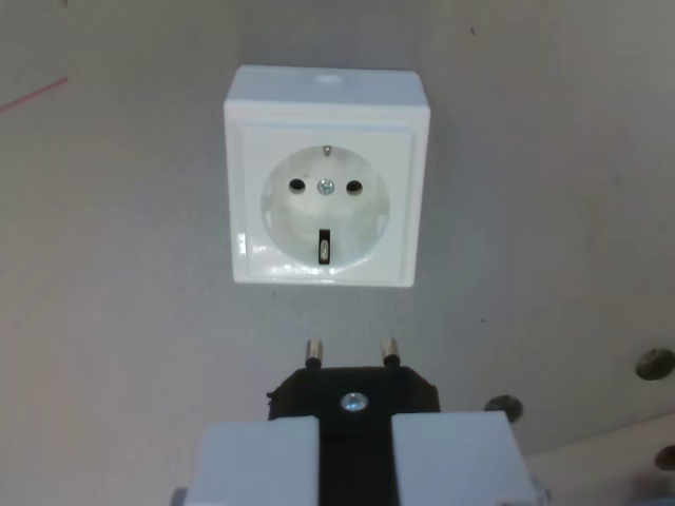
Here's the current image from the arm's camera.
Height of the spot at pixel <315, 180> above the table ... 1.4in
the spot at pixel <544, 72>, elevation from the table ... 0.0in
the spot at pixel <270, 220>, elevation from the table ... 1.8in
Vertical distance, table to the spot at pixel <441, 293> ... 0.0in
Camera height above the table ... 9.1in
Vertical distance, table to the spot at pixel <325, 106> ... 2.0in
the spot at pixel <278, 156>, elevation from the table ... 2.0in
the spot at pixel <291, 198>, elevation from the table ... 1.4in
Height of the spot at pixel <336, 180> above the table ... 1.4in
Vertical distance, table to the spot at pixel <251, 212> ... 2.0in
